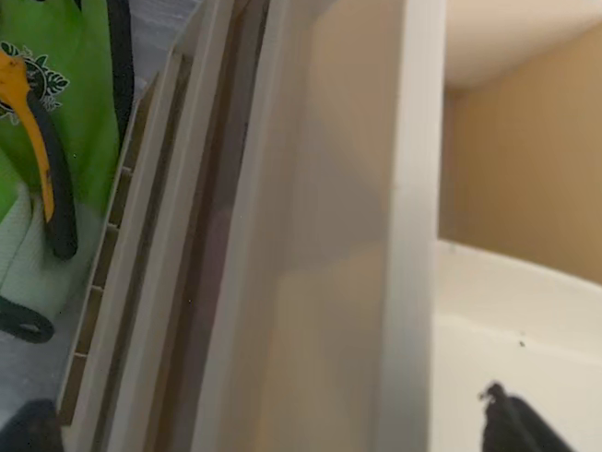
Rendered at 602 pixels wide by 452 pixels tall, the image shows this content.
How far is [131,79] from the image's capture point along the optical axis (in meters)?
0.349

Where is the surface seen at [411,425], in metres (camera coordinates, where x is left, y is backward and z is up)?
(-0.013, -0.084, -0.022)

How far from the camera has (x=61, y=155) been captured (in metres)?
0.312

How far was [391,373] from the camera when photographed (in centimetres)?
8.5

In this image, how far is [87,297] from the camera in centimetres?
31.3

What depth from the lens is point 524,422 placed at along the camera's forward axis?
0.100 metres

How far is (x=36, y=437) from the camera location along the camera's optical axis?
9.3 centimetres

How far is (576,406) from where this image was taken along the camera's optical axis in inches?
6.54

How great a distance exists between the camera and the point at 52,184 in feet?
1.008

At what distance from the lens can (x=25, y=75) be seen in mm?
313
